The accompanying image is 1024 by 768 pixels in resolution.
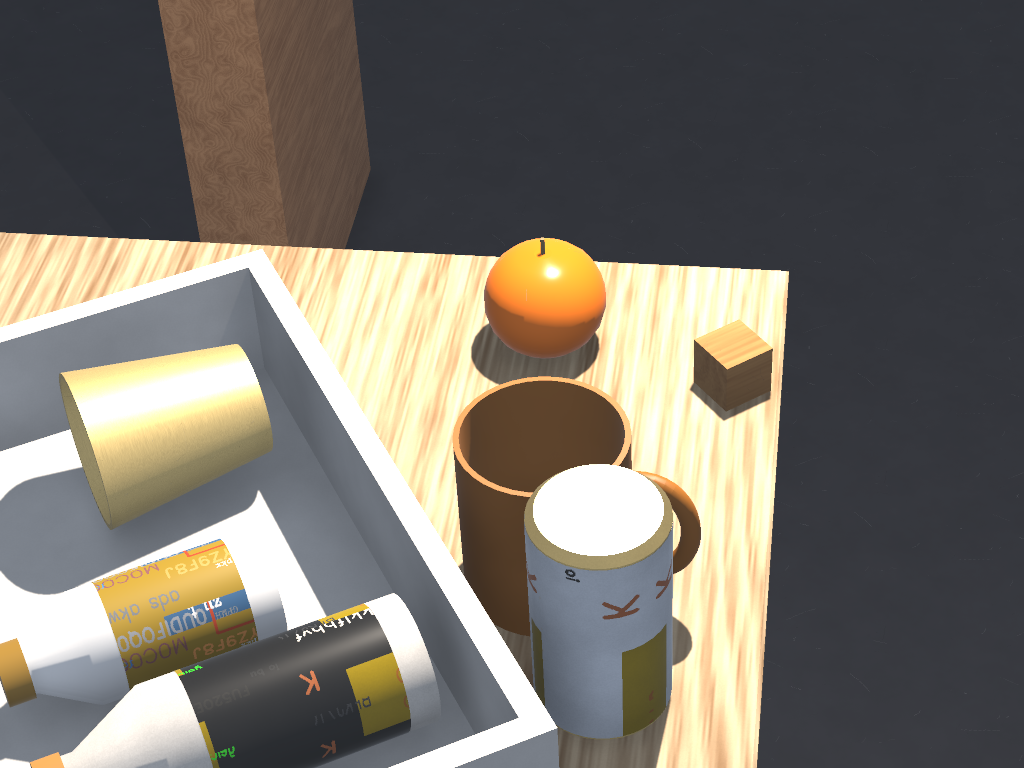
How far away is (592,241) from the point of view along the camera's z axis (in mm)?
2715

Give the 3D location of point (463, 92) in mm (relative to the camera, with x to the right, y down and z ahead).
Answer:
(-68, -411, 2990)

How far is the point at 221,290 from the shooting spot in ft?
3.81

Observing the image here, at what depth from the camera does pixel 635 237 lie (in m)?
2.72

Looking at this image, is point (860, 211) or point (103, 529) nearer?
point (103, 529)

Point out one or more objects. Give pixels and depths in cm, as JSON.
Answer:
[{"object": "bottle", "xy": [146, 623], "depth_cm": 99.2}, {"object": "cup", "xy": [164, 426], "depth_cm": 107.1}]

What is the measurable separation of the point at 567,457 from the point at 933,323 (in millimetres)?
1565

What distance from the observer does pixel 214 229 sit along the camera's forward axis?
7.942 feet

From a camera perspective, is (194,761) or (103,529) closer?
(194,761)

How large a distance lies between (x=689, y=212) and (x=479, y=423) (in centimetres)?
174.4

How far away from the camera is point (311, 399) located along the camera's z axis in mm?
1111

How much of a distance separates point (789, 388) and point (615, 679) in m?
1.55

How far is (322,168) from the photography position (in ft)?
8.43

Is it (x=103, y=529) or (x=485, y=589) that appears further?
(x=103, y=529)

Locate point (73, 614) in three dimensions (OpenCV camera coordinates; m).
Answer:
(-0.204, 0.107, 0.990)

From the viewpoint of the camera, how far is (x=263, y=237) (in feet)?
7.93

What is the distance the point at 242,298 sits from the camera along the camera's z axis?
117.0 cm

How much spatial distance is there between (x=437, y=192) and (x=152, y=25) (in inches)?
24.76
